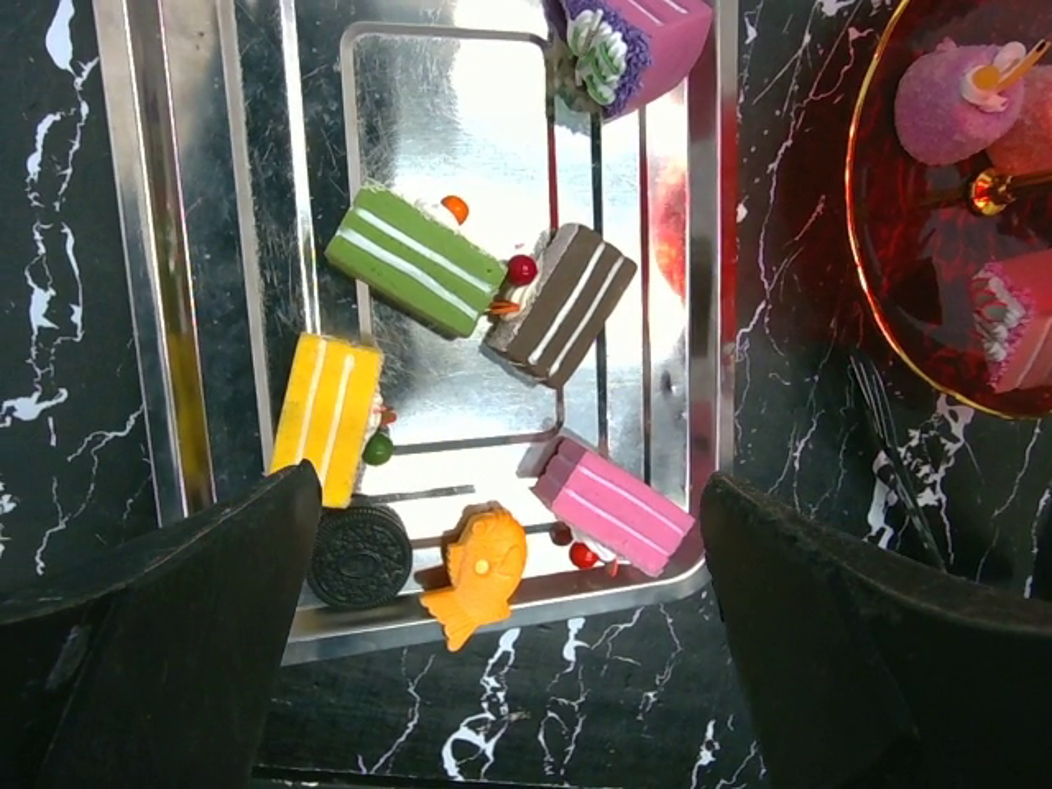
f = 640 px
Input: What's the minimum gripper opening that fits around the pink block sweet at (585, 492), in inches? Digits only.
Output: 1.3
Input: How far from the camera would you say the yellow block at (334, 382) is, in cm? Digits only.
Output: 24.3
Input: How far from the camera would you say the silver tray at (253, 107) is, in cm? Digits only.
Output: 25.1
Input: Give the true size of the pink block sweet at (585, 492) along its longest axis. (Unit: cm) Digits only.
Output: 7.0
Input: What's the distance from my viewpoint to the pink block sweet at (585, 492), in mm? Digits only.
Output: 276
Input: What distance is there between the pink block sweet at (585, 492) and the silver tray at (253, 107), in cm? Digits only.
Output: 20.6
